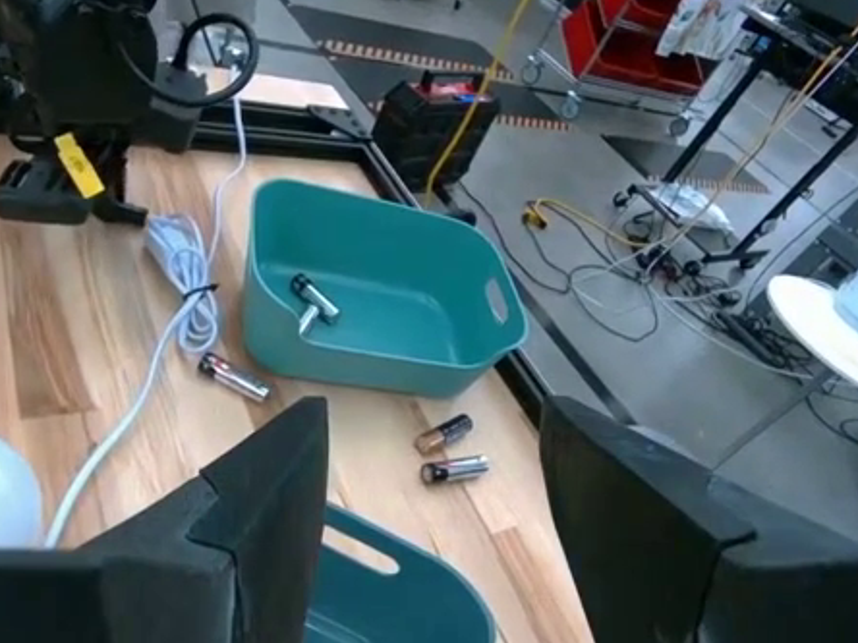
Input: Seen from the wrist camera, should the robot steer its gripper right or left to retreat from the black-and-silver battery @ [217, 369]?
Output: right
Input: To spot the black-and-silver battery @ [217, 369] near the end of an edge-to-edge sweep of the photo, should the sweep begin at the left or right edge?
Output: right
